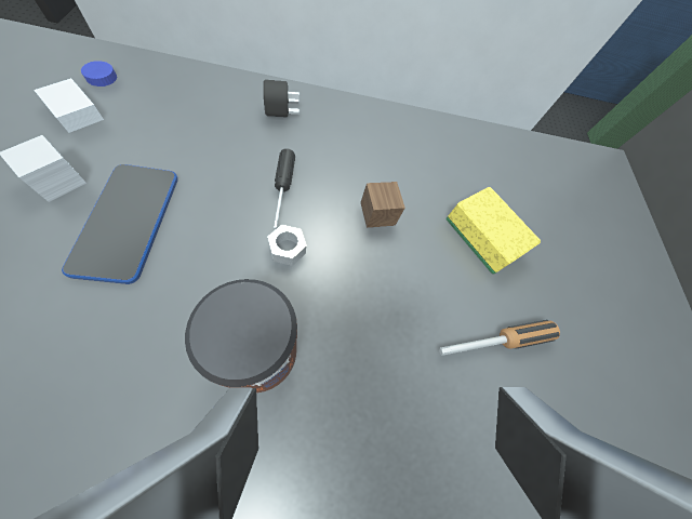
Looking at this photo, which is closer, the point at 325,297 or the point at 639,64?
the point at 325,297

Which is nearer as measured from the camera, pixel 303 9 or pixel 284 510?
pixel 284 510

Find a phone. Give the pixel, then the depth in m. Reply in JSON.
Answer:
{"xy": [121, 226], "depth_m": 0.330}

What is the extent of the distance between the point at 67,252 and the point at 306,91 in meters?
0.385

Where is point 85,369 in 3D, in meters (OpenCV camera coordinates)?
(-0.236, 0.100, 0.275)

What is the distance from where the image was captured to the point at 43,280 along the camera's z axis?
11.87 inches

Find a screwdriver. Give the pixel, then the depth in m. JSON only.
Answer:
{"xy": [513, 337], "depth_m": 0.327}

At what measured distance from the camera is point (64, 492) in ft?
0.777

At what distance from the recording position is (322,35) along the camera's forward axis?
2.246ft

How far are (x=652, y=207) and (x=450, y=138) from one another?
0.336m

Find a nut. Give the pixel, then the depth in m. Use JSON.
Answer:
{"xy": [290, 236], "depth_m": 0.353}

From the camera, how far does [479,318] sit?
1.166 ft

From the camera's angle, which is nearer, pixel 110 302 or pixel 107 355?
pixel 107 355

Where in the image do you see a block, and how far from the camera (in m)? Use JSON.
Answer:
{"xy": [382, 204], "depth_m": 0.357}

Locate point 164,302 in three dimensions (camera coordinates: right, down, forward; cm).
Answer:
(-18.6, 4.4, 31.0)

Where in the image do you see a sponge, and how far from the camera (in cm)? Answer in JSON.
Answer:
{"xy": [491, 229], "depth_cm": 36.9}

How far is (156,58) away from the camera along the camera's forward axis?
46.2cm

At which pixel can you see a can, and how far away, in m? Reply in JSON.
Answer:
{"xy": [243, 335], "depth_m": 0.203}

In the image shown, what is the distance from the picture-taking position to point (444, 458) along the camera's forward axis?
0.287m

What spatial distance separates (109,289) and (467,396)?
0.384 meters

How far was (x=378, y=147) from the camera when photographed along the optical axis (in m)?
0.452

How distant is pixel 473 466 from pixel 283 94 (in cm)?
48.6

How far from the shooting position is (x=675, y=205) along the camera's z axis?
0.447 metres
